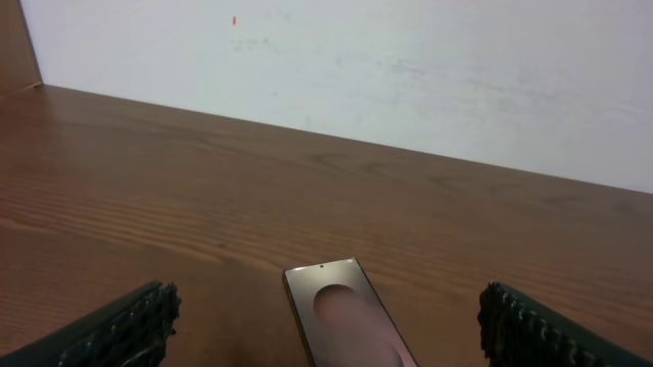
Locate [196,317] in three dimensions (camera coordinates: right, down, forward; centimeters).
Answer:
(-10.6, 10.7, 26.2)

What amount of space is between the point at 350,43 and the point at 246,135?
0.752 feet

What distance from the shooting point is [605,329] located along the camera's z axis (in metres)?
0.325

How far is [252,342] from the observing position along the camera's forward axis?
0.253 metres

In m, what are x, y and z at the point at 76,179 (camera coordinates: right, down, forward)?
(-0.295, -0.004, 0.382)

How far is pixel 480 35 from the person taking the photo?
0.527 metres

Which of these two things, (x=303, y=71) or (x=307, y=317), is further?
(x=303, y=71)

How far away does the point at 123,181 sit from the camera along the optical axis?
0.394 m

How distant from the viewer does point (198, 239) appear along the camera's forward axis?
336 millimetres

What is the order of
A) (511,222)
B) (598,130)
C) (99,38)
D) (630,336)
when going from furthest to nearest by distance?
(598,130), (99,38), (511,222), (630,336)

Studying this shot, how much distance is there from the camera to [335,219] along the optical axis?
402 millimetres

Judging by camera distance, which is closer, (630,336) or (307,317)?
(307,317)

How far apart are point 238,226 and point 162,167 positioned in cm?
15.5

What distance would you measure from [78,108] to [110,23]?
0.150 m

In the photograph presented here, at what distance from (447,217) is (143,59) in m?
0.560

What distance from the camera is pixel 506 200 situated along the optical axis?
51.9cm

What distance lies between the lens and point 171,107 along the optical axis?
0.602 metres
